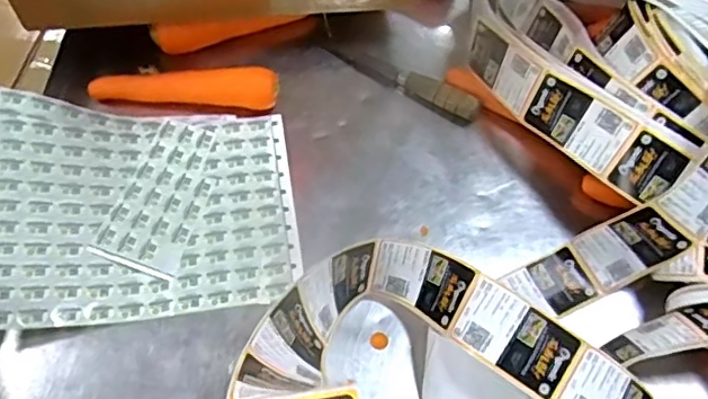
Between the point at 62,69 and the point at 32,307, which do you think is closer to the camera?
the point at 32,307

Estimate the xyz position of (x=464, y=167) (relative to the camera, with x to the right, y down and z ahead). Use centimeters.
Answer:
(11.9, -3.5, 68.2)

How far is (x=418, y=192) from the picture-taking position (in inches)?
25.75

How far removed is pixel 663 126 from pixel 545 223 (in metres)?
0.150

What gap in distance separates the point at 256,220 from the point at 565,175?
32.8 cm

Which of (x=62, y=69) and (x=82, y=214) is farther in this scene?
(x=62, y=69)

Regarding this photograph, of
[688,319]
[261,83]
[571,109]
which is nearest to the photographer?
[688,319]

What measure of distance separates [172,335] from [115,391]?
0.217ft

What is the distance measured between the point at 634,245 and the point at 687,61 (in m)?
0.171

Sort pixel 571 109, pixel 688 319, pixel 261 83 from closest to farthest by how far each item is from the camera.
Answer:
pixel 688 319, pixel 571 109, pixel 261 83

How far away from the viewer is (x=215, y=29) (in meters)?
0.725

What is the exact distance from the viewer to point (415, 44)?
0.749 metres

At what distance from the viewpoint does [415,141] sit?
68.9cm

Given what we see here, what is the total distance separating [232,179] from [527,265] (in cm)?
31.3

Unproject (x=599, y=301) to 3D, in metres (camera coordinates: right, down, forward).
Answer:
(0.239, 0.099, 0.614)

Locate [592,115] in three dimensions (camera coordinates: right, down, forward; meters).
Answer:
(0.225, -0.079, 0.593)

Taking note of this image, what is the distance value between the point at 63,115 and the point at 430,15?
432 millimetres

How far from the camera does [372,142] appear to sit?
0.685m

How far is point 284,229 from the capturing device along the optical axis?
63.2cm

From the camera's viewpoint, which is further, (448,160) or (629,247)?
(448,160)

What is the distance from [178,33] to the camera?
704 mm

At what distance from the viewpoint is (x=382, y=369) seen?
585mm

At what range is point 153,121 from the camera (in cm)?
68.3
